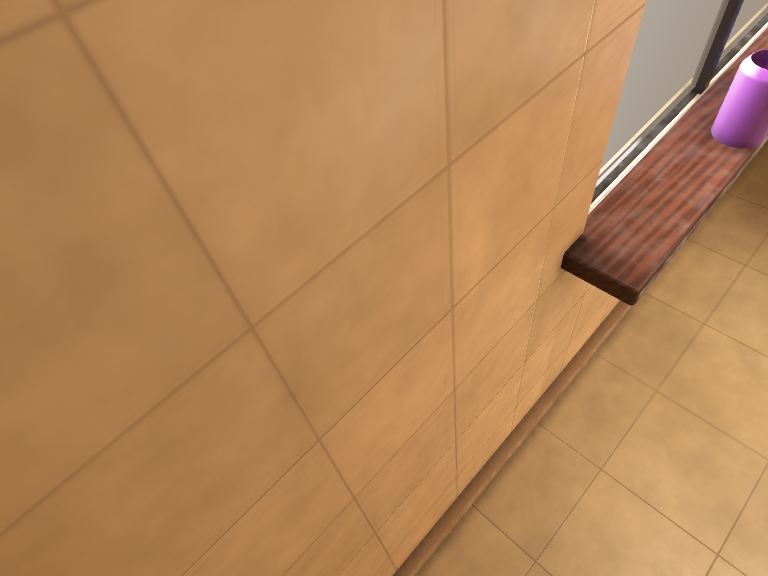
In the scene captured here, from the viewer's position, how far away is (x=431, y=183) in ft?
1.969

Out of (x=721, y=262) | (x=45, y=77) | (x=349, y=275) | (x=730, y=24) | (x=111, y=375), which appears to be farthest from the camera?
(x=721, y=262)

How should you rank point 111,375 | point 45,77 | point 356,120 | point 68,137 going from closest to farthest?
point 45,77 → point 68,137 → point 111,375 → point 356,120

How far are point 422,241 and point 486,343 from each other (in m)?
0.489

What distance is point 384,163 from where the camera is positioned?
1.695ft

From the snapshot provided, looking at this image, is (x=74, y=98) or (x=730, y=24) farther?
(x=730, y=24)

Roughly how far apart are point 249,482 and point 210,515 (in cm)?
5.7

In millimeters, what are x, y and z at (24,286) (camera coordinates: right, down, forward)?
(-226, -1, 318)

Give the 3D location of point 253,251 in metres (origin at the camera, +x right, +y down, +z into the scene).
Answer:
(-0.115, -0.032, 0.446)

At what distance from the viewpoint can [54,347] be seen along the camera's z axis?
35.4 cm

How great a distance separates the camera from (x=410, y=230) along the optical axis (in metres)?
0.620

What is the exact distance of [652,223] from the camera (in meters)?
1.175

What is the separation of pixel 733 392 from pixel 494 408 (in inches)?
43.40

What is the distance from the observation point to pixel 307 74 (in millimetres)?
392

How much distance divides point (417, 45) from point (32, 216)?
0.341m

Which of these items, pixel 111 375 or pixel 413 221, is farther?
pixel 413 221

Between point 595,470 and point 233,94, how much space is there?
1854 mm

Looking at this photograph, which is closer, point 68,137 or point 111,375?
point 68,137

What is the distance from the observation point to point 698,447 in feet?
5.919

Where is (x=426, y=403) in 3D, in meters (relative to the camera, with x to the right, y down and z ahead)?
(0.083, 0.227, 0.994)

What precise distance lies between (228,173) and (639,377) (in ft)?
6.579

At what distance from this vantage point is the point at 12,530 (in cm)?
41.0

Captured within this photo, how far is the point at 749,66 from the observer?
3.854 feet
